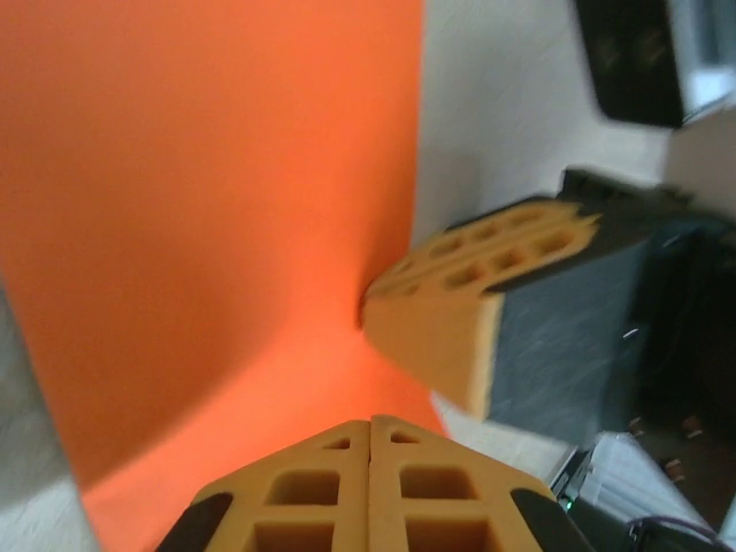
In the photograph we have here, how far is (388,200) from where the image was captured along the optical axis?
4.86 inches

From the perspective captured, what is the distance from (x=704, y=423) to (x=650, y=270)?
0.038 meters

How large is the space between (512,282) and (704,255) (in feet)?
0.156

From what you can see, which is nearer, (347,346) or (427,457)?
(427,457)

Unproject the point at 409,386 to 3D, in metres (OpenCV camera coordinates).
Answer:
(0.017, 0.042, 0.164)

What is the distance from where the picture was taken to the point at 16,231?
0.064m

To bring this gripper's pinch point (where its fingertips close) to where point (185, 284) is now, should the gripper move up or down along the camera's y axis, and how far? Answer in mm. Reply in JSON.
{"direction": "up", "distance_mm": 32}

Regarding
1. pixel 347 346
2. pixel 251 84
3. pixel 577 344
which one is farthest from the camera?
pixel 347 346

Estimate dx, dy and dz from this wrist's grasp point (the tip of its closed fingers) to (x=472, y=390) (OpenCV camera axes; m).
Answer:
(0.026, -0.006, 0.015)

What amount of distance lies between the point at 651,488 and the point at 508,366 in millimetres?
780

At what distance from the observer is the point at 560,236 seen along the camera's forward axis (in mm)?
116

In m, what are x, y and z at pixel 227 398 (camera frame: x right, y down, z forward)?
(-0.031, 0.029, 0.102)

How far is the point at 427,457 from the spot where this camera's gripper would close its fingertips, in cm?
2.3

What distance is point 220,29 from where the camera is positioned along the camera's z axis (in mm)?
77

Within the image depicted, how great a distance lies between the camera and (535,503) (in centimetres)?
6.0

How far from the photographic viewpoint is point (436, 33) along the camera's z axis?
0.118 meters

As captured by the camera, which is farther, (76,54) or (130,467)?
(130,467)

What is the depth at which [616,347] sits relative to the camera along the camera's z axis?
112 millimetres

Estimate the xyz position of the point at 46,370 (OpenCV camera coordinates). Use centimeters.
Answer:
(-5.2, 1.6, 7.2)

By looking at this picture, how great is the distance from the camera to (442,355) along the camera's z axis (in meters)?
0.111

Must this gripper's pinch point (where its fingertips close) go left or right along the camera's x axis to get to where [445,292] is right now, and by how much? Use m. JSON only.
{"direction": "right", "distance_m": 0.019}

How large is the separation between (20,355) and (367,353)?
0.089m

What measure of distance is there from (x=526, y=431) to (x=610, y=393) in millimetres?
25

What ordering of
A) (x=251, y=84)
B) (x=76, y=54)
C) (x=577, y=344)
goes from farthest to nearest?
(x=577, y=344), (x=251, y=84), (x=76, y=54)

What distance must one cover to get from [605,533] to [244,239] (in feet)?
1.482

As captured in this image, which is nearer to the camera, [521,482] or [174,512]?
[521,482]

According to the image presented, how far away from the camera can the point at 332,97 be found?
9.9 centimetres
